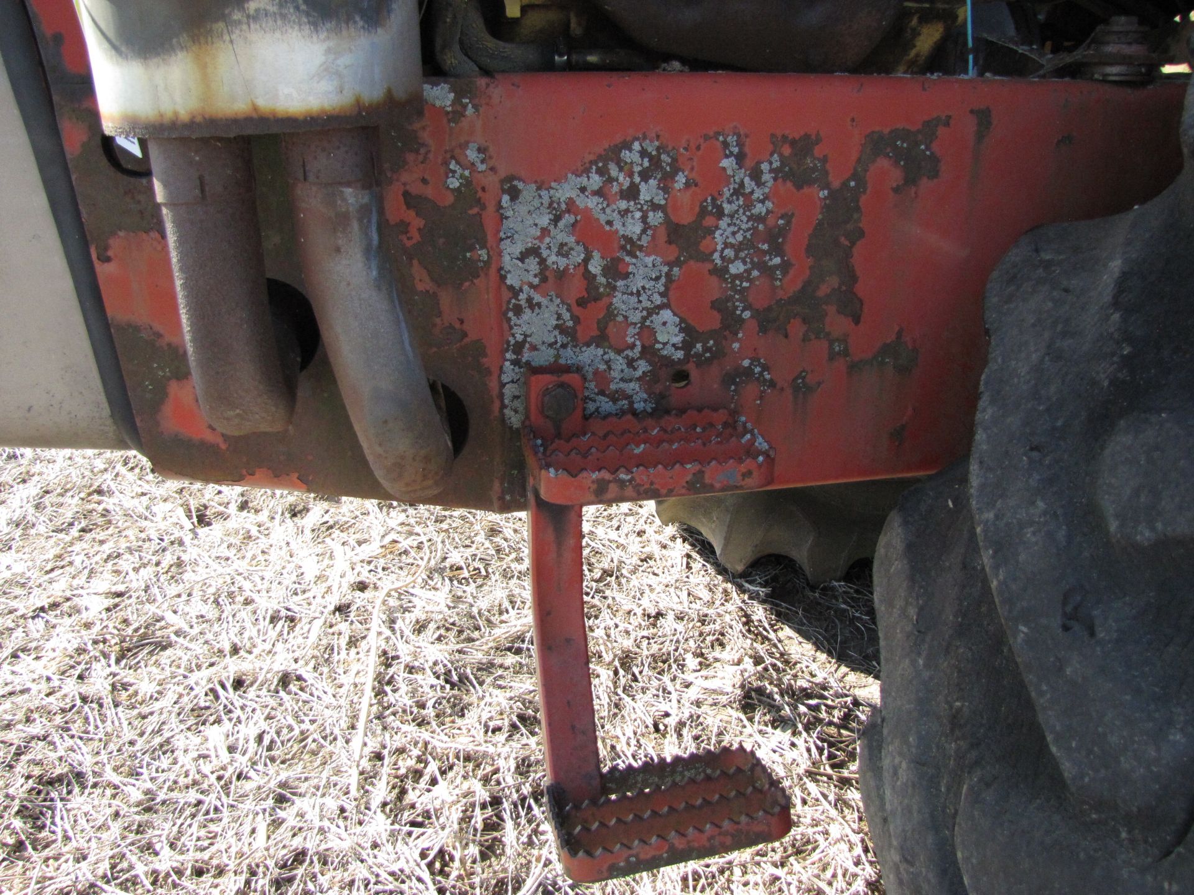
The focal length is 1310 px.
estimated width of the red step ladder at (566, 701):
0.31 m.
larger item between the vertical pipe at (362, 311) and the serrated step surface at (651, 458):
The vertical pipe.
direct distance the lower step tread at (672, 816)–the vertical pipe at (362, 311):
0.61 m.
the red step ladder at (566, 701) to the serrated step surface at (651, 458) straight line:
0.31 m.
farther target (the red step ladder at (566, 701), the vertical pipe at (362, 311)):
The red step ladder.
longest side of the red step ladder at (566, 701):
0.53 m.
